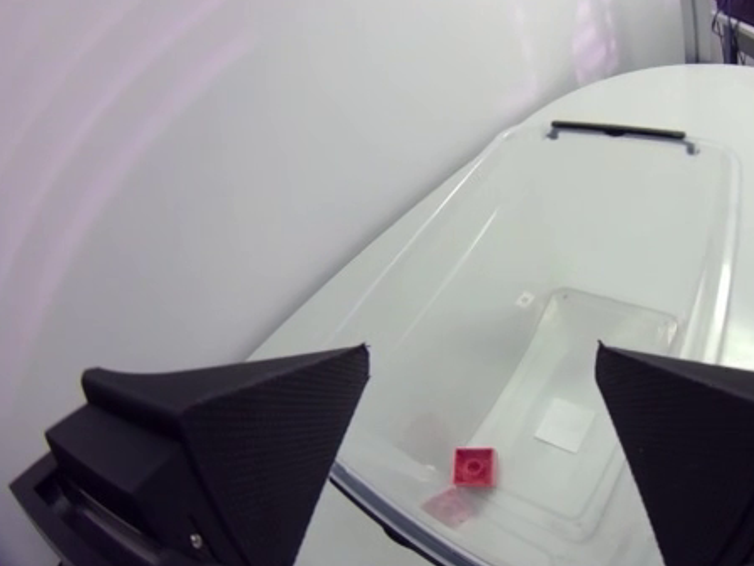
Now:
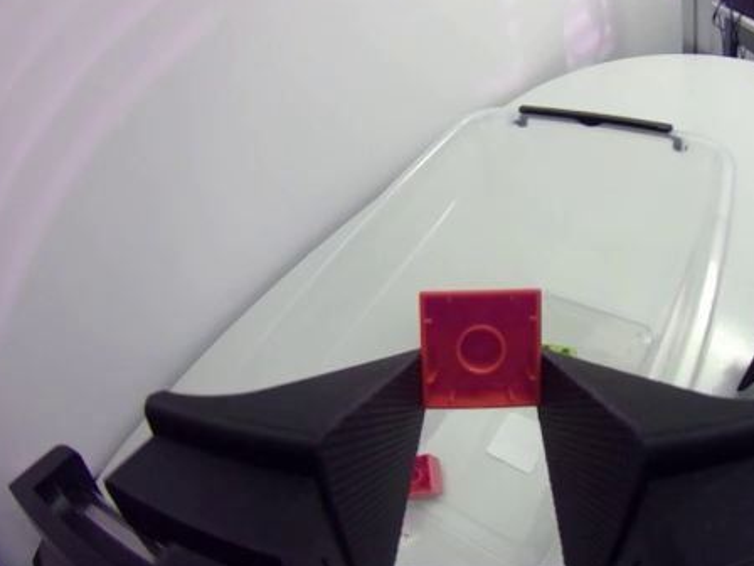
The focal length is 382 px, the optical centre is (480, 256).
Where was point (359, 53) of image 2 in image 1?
[387, 76]
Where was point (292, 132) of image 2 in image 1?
[327, 152]
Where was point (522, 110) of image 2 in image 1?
[554, 124]
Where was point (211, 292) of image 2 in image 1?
[251, 306]
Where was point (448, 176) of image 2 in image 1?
[493, 185]
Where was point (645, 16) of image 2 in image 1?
[647, 27]
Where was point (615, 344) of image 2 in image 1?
[644, 332]
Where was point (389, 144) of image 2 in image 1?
[418, 162]
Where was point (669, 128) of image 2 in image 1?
[682, 135]
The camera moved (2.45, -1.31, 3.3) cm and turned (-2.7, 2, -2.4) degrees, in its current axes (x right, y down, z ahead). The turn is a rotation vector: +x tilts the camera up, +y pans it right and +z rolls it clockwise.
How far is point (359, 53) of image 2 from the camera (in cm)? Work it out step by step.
Match in image 1: (387, 76)
Lens distortion: too large to triangulate
Depth ≈ 44.2 cm
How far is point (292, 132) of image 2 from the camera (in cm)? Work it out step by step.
Match in image 1: (327, 152)
Lens distortion: too large to triangulate
Depth ≈ 42.7 cm
